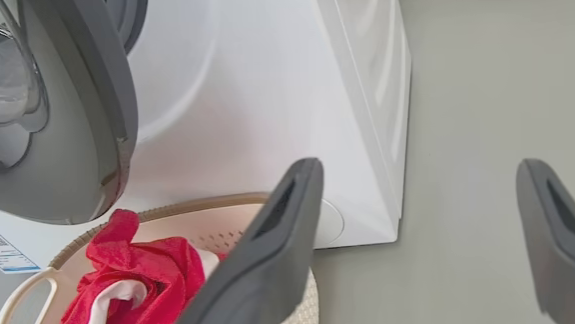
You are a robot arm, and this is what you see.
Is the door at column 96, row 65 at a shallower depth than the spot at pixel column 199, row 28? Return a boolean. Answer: true
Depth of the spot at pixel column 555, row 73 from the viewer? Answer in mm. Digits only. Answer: 720
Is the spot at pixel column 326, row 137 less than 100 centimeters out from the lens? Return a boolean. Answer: true
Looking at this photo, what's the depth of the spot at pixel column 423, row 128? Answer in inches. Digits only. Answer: 29.3
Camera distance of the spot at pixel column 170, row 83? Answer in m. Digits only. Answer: 0.508
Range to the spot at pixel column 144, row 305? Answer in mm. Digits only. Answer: 499
